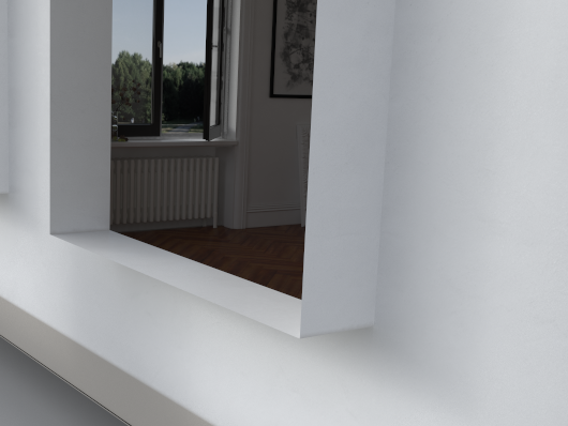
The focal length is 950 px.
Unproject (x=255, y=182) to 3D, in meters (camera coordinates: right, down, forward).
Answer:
(-0.29, -0.31, 9.79)

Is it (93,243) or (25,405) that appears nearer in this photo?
(93,243)

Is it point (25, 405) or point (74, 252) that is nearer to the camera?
point (74, 252)

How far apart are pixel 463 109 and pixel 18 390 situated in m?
4.14

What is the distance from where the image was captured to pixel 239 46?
9426 millimetres

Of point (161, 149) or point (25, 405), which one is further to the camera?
point (161, 149)

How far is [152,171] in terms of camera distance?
30.1 feet

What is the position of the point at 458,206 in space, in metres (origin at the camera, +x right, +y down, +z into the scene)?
(0.49, -0.02, 2.70)

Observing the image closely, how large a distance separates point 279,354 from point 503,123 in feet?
4.28

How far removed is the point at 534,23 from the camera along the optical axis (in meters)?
2.46

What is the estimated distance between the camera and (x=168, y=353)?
13.4ft

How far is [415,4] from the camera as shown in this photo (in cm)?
279

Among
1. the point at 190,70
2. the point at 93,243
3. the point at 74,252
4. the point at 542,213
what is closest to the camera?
the point at 542,213

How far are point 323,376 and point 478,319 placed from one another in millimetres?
753

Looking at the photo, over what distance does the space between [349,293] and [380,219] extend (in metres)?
0.25

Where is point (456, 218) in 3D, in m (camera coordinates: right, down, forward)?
(0.49, 0.02, 2.71)

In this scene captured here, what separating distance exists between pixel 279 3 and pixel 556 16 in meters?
7.42

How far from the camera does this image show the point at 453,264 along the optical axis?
2724mm

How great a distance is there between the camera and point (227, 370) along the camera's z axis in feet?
12.2

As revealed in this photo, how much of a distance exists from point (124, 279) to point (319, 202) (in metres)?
1.81

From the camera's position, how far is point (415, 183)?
2.83 meters

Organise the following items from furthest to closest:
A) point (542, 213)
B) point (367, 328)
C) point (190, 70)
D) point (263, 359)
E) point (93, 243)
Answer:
point (190, 70) > point (93, 243) > point (263, 359) > point (367, 328) > point (542, 213)

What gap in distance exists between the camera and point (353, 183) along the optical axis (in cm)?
287
